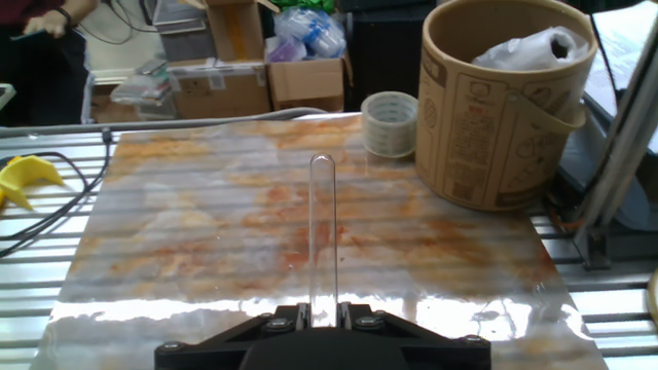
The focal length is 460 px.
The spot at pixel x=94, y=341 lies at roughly 0.521 m from the camera.
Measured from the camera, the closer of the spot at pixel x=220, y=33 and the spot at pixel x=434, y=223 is the spot at pixel x=434, y=223.
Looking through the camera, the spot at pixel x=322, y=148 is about 0.755 m away.
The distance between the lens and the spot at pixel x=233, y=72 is 2.009 m.
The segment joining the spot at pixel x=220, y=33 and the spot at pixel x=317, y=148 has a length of 1.456 m.
